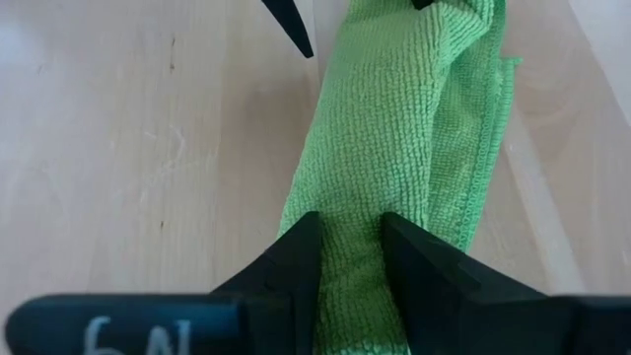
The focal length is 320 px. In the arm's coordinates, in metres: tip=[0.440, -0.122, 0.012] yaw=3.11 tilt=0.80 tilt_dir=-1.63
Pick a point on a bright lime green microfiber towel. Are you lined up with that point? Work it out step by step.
Bright lime green microfiber towel: at (394, 148)
Where the gripper would land, going straight down: (345, 230)
Offset right in the image ≈ 0.015 m
Offset up in the image ≈ 0.024 m
Image right, in the arm's axes = (cos(yaw), sin(yaw)) = (cos(3.11), sin(3.11)) = (-1.000, 0.032)
Image up, in the arm's axes = (-sin(yaw), cos(yaw)) = (-0.032, -1.000)
Move = offset right × image right + offset up × image up = 0.015 × (-1.000, 0.032) + 0.024 × (-0.032, -1.000) = (-0.016, -0.024) m
New position = tip + move = (0.440, -0.122) + (-0.016, -0.024) = (0.424, -0.146) m
Distance to move = √((-0.016)² + (-0.024)²) = 0.029 m
Lined up (within 0.02 m)? 0.029 ≥ 0.02, so no
